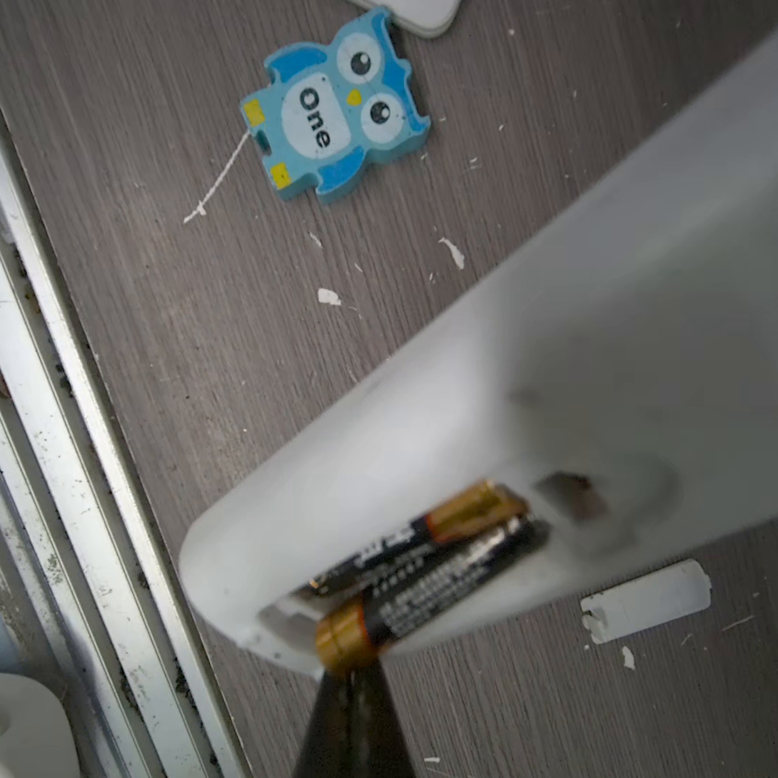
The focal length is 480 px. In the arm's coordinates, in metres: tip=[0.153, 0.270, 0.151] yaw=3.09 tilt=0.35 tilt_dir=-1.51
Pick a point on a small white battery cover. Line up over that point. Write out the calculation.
Small white battery cover: at (644, 597)
Where the gripper would land: (360, 478)
Offset right in the picture: about 0.144 m
Offset up in the picture: about -0.057 m
Picture right, in the arm's axes = (cos(yaw), sin(yaw)) = (cos(3.09), sin(3.09)) = (-0.999, 0.052)
Picture up, in the arm's axes = (-sin(yaw), cos(yaw)) = (-0.052, -0.999)
Move = offset right * picture right + offset up * picture up = 0.144 * (-0.999, 0.052) + (-0.057) * (-0.052, -0.999) = (-0.141, 0.064) m
Goal = tip + move = (0.153, 0.270) + (-0.141, 0.064) = (0.012, 0.334) m
Distance to move = sqrt((-0.141)^2 + 0.064^2) = 0.155 m
Lined up before the move (within 0.02 m)? 0.155 >= 0.02, so no
